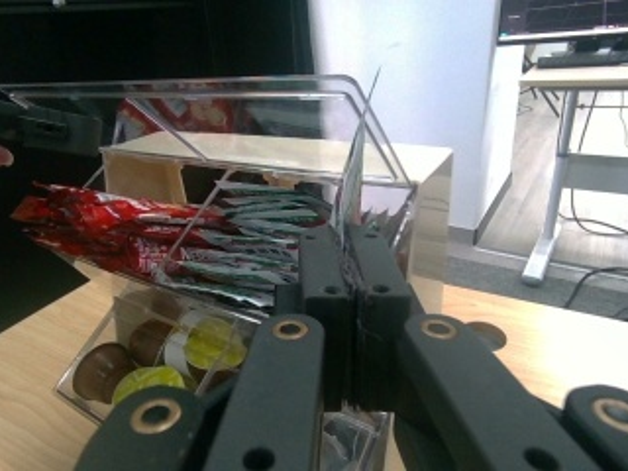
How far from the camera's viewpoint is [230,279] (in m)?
0.240

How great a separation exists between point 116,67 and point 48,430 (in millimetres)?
1240

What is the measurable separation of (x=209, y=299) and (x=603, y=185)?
6.122 ft

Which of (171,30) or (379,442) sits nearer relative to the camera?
(379,442)

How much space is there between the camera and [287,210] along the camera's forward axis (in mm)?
269

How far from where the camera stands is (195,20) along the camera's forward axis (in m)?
1.558

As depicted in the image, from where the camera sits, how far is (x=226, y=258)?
254 mm

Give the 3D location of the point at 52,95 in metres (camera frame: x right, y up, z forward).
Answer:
(-0.168, 0.090, 0.266)

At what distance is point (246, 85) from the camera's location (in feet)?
0.595

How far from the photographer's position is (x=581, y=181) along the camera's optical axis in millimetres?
1687

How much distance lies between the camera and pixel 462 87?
1685 mm

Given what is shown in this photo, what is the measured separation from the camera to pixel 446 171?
0.258m

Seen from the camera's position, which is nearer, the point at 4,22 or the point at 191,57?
the point at 4,22

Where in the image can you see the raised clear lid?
[210,97]

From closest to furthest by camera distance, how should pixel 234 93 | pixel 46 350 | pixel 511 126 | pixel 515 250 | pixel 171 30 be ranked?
pixel 234 93 → pixel 46 350 → pixel 171 30 → pixel 515 250 → pixel 511 126

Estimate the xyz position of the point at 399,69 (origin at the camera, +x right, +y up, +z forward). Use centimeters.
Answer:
(34.9, 68.0, 175.4)

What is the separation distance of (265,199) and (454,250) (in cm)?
172.8

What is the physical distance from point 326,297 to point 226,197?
22.0cm
